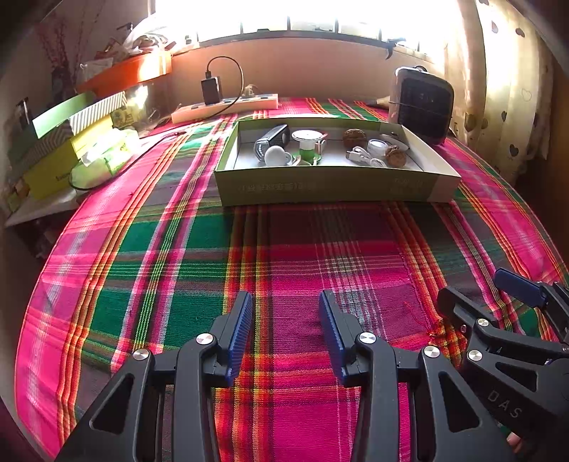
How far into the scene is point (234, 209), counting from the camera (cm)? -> Around 18.6 centimeters.
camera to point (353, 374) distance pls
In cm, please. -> Around 6.3 centimeters.
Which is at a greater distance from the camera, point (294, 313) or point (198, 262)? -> Point (198, 262).
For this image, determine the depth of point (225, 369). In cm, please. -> Around 6.6 centimeters.
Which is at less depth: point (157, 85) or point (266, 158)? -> Point (266, 158).
